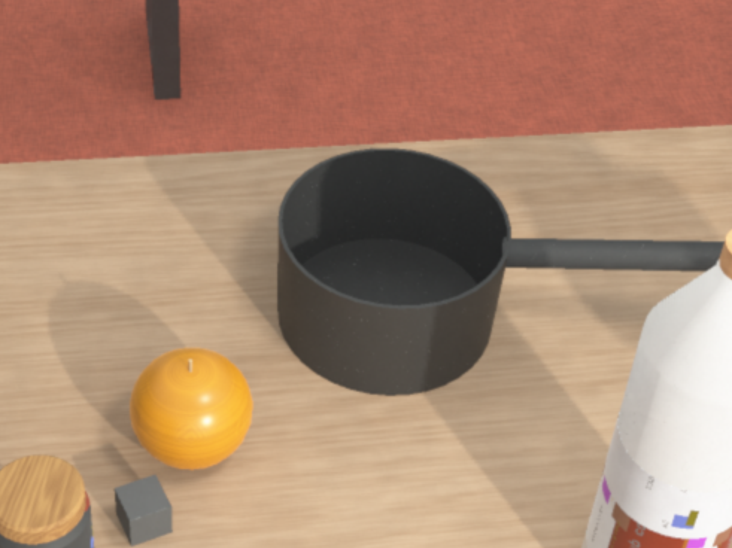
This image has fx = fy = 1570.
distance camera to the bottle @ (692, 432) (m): 0.876
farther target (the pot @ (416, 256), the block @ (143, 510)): pot
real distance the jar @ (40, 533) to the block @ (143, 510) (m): 0.129
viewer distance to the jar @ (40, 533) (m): 0.905
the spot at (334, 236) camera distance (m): 1.243
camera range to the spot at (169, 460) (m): 1.057
